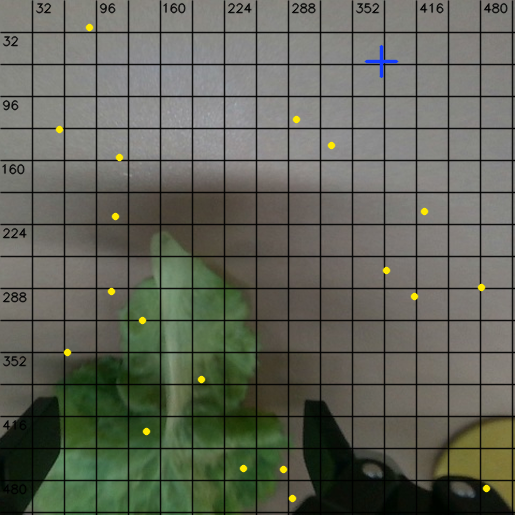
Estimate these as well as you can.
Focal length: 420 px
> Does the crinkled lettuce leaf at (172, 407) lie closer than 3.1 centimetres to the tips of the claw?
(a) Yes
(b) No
a
